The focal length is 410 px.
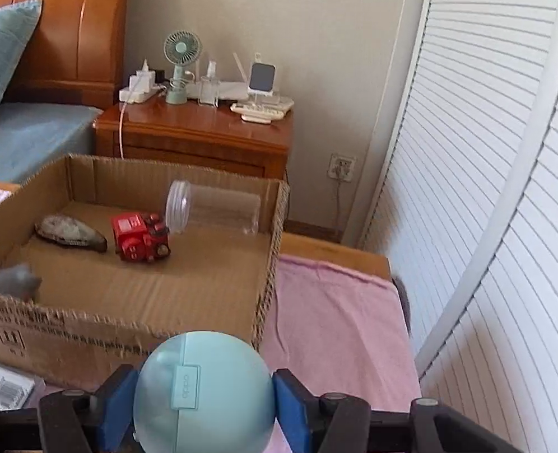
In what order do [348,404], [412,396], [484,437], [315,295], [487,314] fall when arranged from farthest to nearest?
[487,314]
[315,295]
[412,396]
[348,404]
[484,437]

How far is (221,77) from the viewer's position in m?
1.242

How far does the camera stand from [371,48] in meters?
1.198

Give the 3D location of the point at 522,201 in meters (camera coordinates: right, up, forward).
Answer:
(0.332, 0.043, 0.497)

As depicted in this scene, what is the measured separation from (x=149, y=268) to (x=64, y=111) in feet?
2.867

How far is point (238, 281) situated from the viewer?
0.373m

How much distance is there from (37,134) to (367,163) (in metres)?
0.997

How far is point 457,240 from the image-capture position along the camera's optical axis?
0.749m

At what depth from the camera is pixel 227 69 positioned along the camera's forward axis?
123.6cm

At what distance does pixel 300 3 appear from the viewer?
1142 mm

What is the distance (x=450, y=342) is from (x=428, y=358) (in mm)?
72

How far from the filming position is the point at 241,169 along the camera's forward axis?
3.219 feet

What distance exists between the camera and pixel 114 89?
1.065 meters

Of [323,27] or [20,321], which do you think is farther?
[323,27]

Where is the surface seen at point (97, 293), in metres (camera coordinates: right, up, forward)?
(-0.151, -0.055, 0.322)

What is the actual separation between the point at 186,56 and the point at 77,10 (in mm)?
350

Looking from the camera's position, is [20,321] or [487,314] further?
[487,314]

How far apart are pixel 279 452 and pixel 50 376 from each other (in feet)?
0.553

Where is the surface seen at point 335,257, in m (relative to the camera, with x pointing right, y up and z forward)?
(0.064, -0.034, 0.468)

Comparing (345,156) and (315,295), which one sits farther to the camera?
(345,156)

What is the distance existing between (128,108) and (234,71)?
0.385 metres

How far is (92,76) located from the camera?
41.32 inches

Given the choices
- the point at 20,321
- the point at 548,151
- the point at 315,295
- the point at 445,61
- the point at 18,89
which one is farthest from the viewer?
the point at 18,89
